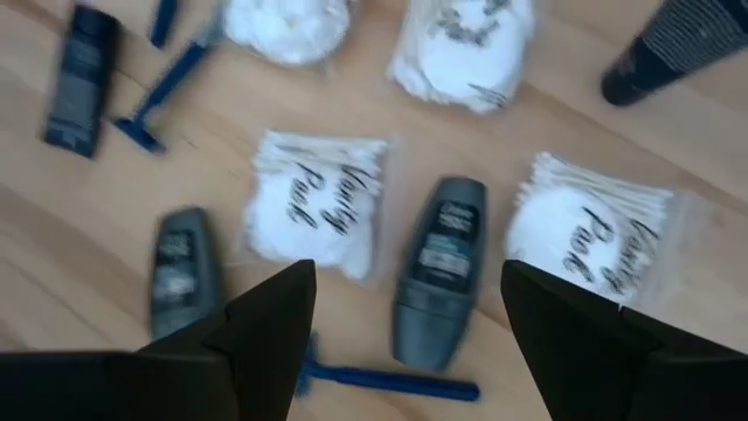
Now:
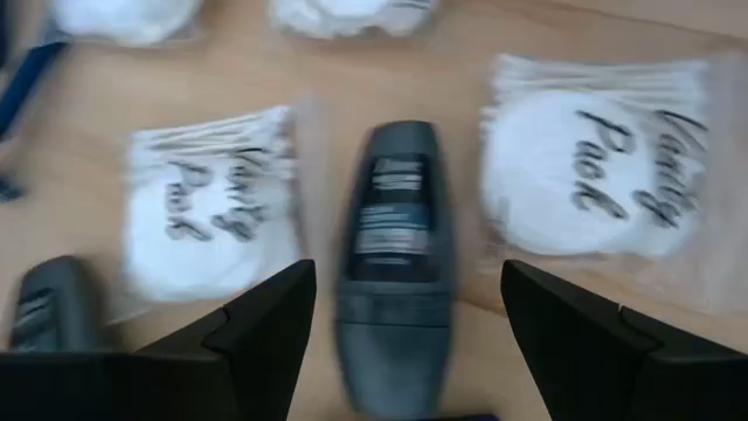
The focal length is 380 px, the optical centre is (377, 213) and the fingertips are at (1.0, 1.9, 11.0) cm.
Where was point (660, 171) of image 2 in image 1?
[623, 259]
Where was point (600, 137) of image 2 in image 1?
[591, 227]
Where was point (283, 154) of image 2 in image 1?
[374, 177]
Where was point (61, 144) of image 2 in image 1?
[198, 118]
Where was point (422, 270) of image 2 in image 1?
[457, 285]
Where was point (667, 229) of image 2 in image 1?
[617, 295]
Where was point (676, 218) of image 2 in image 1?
[623, 290]
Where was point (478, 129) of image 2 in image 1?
[514, 197]
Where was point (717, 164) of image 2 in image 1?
[659, 262]
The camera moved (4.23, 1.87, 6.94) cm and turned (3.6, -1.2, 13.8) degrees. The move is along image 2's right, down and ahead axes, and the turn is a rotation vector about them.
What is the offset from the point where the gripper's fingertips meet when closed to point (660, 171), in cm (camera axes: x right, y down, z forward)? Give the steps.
Same point in image 1: (623, 259)
Lens distortion: small
With the camera's turn undone = (623, 259) rotated by (-3.6, 1.2, -13.8) degrees = (642, 222)
Parallax in y = 222 - 171 = 51 px
Pixels from centre = 222 - 213 = 9 px
Depth = (focal length · move down - pixels from centre · move ahead) / parallax = (380 · 1.87 - 9 · 6.94) / 51 = (710.6 - 62.46) / 51 = 648.14 / 51 = 12.7 cm
Right of the camera = (x - centre x) · depth / focal length = (660 - 377) · 12.7 / 380 = 9.5 cm
Down from the camera = (y - centre y) · depth / focal length = (171 - 213) · 12.7 / 380 = -1.4 cm
Offset = (right, down, depth) - fingertips = (9.5, -1.4, 12.7) - (1.0, 1.9, 11.0) = (8.5, -3.3, 1.7) cm
Between the fingers? no
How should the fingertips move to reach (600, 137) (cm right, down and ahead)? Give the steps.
Same point in image 1: (591, 227)
Lens distortion: small
With the camera's turn undone = (591, 227) rotated by (-3.6, 1.2, -13.8) degrees = (602, 198)
Parallax in y = 198 - 137 = 61 px
Pixels from centre = 198 - 213 = -15 px
Depth = (focal length · move down - pixels from centre · move ahead) / parallax = (380 · 1.87 - (-15) · 6.94) / 61 = (710.6 - (-104.1)) / 61 = 814.7 / 61 = 13.4 cm
Right of the camera = (x - centre x) · depth / focal length = (600 - 377) · 13.4 / 380 = 7.9 cm
Down from the camera = (y - centre y) · depth / focal length = (137 - 213) · 13.4 / 380 = -2.7 cm
Offset = (right, down, depth) - fingertips = (7.9, -2.7, 13.4) - (1.0, 1.9, 11.0) = (6.9, -4.6, 2.4) cm
Between the fingers? no
